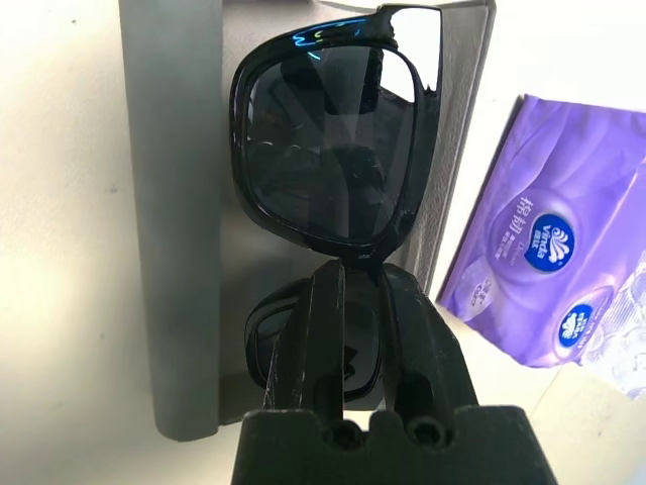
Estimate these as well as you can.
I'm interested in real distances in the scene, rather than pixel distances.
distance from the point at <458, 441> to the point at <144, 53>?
approximately 4.1 in
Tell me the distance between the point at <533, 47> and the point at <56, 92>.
approximately 7.8 in
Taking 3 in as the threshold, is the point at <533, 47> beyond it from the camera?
yes
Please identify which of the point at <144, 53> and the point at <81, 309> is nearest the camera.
the point at <144, 53>
